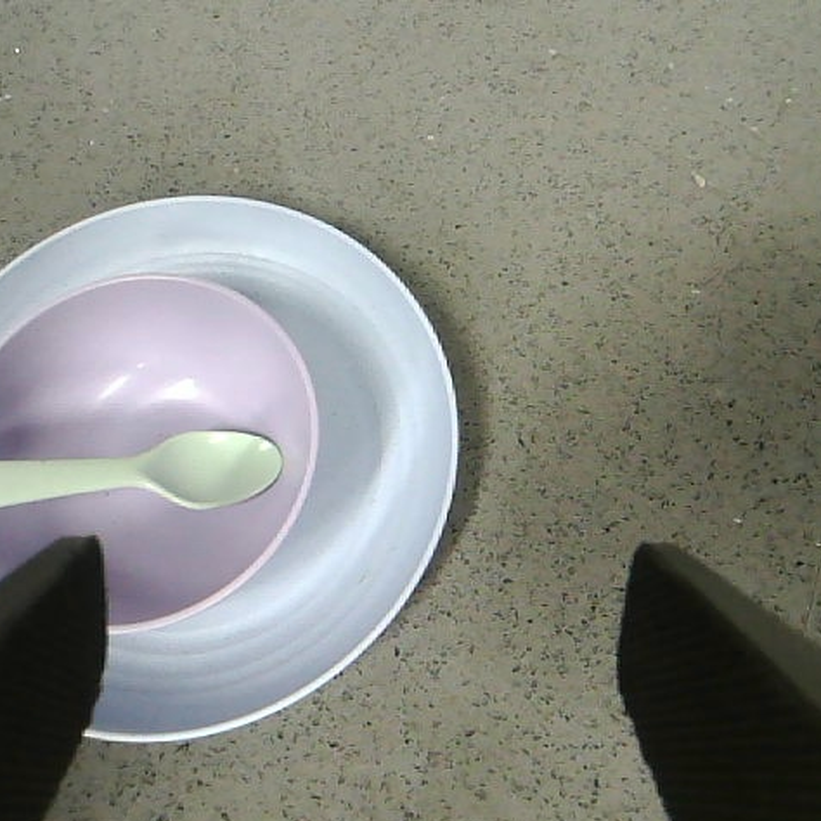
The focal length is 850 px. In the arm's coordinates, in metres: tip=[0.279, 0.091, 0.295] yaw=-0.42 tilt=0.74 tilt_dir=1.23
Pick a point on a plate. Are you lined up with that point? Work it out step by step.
Plate: at (196, 676)
Spot straight below the gripper: (397, 675)
Offset right in the picture ≈ -0.073 m
Offset up in the picture ≈ -0.002 m
Picture right, in the arm's axes = (cos(yaw), sin(yaw)) = (cos(-0.42), sin(-0.42)) = (0.913, -0.408)
Picture up, in the arm's axes = (-sin(yaw), cos(yaw)) = (0.408, 0.913)
Move = offset right × picture right + offset up × picture up = -0.073 × (0.913, -0.408) + (-0.002) × (0.408, 0.913) = (-0.067, 0.028) m
Target = tip + move = (0.279, 0.091) + (-0.067, 0.028) = (0.212, 0.119) m
Distance to move = √((-0.067)² + 0.028²) = 0.073 m
Lined up (within 0.02 m)? 0.073 ≥ 0.02, so no
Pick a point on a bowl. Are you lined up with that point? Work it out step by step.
Bowl: at (132, 362)
Spot straight below the gripper: (397, 675)
Offset right in the picture ≈ -0.112 m
Offset up in the picture ≈ 0.123 m
Picture right, in the arm's axes = (cos(yaw), sin(yaw)) = (cos(-0.42), sin(-0.42)) = (0.913, -0.408)
Picture up, in the arm's axes = (-sin(yaw), cos(yaw)) = (0.408, 0.913)
Move = offset right × picture right + offset up × picture up = -0.112 × (0.913, -0.408) + 0.123 × (0.408, 0.913) = (-0.052, 0.158) m
Target = tip + move = (0.279, 0.091) + (-0.052, 0.158) = (0.227, 0.249) m
Distance to move = √((-0.052)² + 0.158²) = 0.166 m
Lined up (within 0.02 m)? 0.166 ≥ 0.02, so no
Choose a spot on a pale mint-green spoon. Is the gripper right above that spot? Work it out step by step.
Pale mint-green spoon: at (205, 468)
Spot straight below the gripper: (397, 675)
Offset right in the picture ≈ -0.077 m
Offset up in the picture ≈ 0.077 m
Picture right, in the arm's axes = (cos(yaw), sin(yaw)) = (cos(-0.42), sin(-0.42)) = (0.913, -0.408)
Picture up, in the arm's axes = (-sin(yaw), cos(yaw)) = (0.408, 0.913)
Move = offset right × picture right + offset up × picture up = -0.077 × (0.913, -0.408) + 0.077 × (0.408, 0.913) = (-0.039, 0.102) m
Target = tip + move = (0.279, 0.091) + (-0.039, 0.102) = (0.240, 0.193) m
Distance to move = √((-0.039)² + 0.102²) = 0.109 m
Lined up (within 0.02 m)? 0.109 ≥ 0.02, so no
